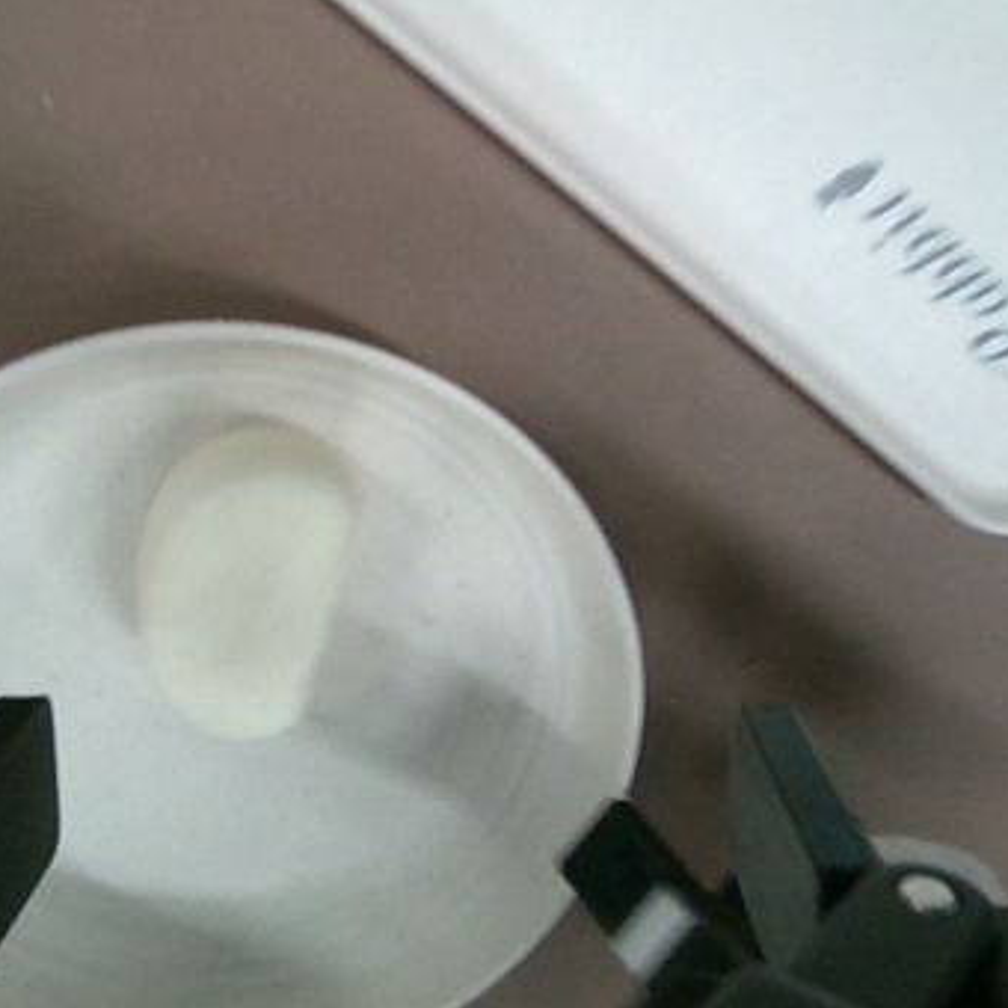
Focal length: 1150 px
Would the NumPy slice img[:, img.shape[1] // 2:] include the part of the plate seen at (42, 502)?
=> no
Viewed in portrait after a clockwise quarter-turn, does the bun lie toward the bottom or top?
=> top
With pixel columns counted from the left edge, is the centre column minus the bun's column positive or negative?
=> positive
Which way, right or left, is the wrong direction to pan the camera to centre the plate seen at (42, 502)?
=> right
